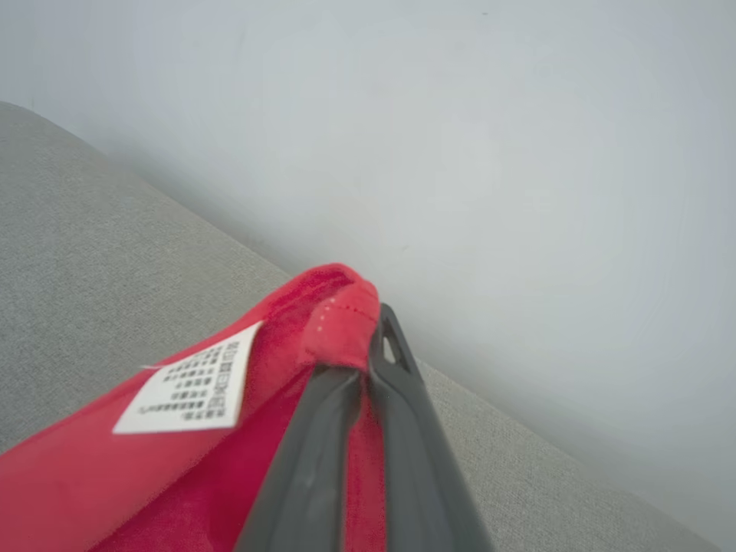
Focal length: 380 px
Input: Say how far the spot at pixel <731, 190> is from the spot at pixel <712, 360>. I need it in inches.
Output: 7.3
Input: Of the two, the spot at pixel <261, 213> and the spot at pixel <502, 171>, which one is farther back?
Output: spot at pixel <261, 213>
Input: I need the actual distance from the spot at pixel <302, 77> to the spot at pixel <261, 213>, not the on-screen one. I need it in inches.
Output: 7.4
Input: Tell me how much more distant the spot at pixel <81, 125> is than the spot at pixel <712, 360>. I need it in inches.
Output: 7.2
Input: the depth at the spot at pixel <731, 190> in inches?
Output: 11.6
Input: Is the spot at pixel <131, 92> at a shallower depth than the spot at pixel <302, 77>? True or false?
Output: false
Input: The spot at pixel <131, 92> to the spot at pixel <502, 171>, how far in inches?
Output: 18.7
